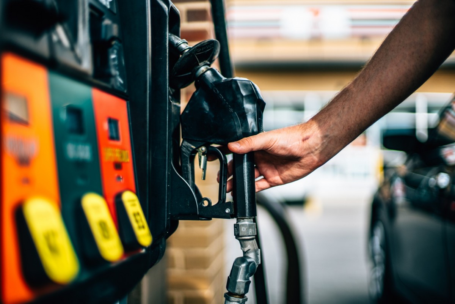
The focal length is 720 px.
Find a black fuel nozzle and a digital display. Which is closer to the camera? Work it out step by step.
Black fuel nozzle: at (217, 118), depth ≈ 101.8 cm
Digital display: at (16, 107), depth ≈ 71.6 cm
Comparison: 71.6 < 101.8
Closer to the camera: digital display
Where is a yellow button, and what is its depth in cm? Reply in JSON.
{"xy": [51, 240], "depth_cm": 72.1}
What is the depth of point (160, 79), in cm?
99.1
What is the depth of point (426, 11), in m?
1.077
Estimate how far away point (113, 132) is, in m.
0.887
